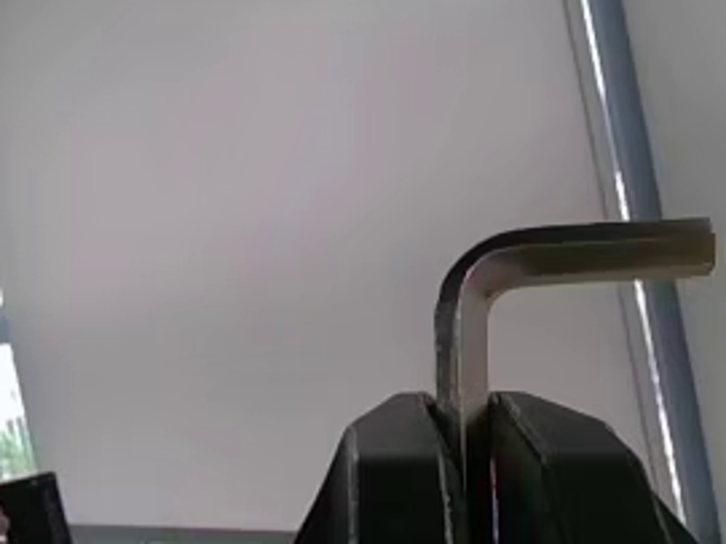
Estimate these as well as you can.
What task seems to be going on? The gripper seems to be holding or moving a hex key.
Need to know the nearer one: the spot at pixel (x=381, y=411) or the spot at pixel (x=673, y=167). the spot at pixel (x=381, y=411)
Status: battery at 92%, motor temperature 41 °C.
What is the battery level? The battery is at 92%.
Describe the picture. A dark two-fingered gripper holds a bent metal hex key in front of a plain pale surface, with a blue-grey bar running down the right side.
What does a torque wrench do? It tightens a fastener to a set torque.
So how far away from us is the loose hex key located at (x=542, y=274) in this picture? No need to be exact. 10 centimetres
